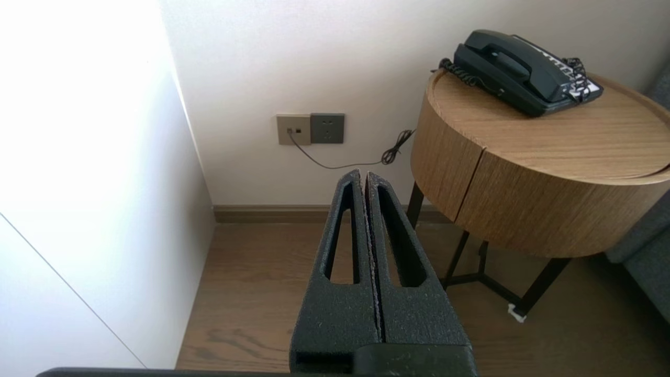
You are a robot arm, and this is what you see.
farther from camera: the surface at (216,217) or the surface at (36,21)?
the surface at (216,217)
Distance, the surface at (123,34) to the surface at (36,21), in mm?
about 192 millimeters
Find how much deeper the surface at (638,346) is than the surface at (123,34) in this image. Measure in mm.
about 265 millimeters
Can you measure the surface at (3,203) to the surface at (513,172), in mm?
about 627 millimeters
